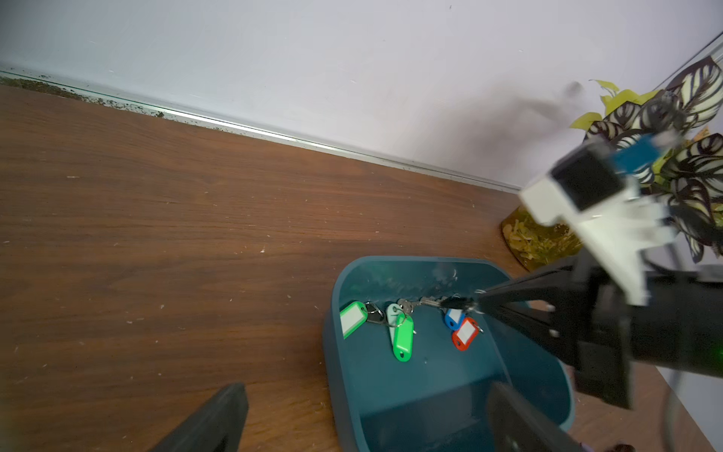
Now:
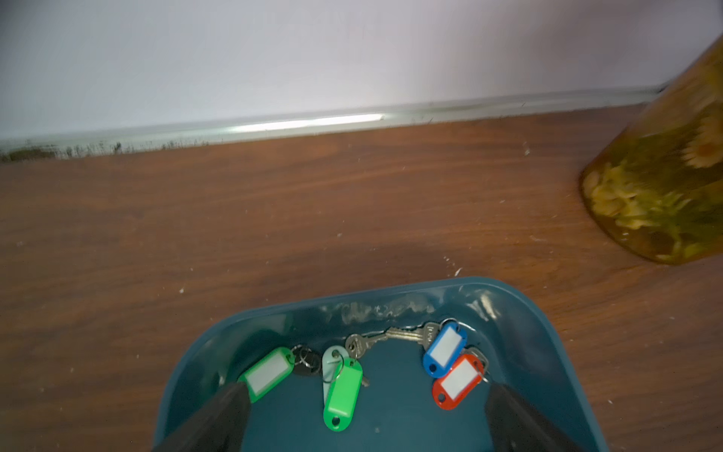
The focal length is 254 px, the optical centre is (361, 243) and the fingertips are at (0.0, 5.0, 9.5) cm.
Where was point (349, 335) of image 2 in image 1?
[399, 299]
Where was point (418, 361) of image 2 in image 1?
[442, 319]
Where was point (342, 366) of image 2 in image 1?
[400, 318]
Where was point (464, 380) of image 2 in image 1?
[469, 332]
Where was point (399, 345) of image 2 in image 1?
[429, 309]
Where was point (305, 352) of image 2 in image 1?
[373, 307]
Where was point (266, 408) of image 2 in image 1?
[353, 344]
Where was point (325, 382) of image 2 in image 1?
[392, 327]
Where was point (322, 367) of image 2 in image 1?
[388, 317]
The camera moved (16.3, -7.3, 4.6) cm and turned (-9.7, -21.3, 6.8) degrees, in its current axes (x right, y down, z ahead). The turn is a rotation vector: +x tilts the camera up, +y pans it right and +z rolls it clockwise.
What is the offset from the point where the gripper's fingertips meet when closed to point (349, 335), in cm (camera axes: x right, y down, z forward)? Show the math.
In image 1: (399, 299)
Lens distortion: small
Corrected for the turn = (399, 299) rotated by (9.7, 21.3, -6.8) degrees = (509, 248)
Shift in x = 509 - 349 = 160 px
Pixels from centre = 509 - 361 = 148 px
Depth = (focal length * move right - pixels from centre * move ahead) / shift = (254 * 16.3 - 148 * 4.6) / 160 = (4140.2 - 680.8) / 160 = 3459.4 / 160 = 21.6 cm
Right of the camera: about -1.0 cm
Down from the camera: about 7.3 cm
Offset = (right, down, depth) - fingertips = (-1.0, 7.3, 21.6) - (0.0, 5.0, 9.5) = (-1.0, 2.3, 12.1) cm
Between the fingers? no
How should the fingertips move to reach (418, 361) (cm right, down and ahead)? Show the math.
In image 1: (442, 319)
Lens distortion: small
Corrected for the turn = (442, 319) rotated by (9.7, 21.3, -6.8) degrees = (569, 267)
Shift in x = 569 - 418 = 151 px
Pixels from centre = 569 - 361 = 208 px
Depth = (focal length * move right - pixels from centre * move ahead) / shift = (254 * 16.3 - 208 * 4.6) / 151 = (4140.2 - 956.8) / 151 = 3183.4 / 151 = 21.1 cm
Right of the camera: about 4.7 cm
Down from the camera: about 9.1 cm
Offset = (right, down, depth) - fingertips = (4.7, 9.1, 21.1) - (0.0, 5.0, 9.5) = (4.7, 4.1, 11.6) cm
Between the fingers? no
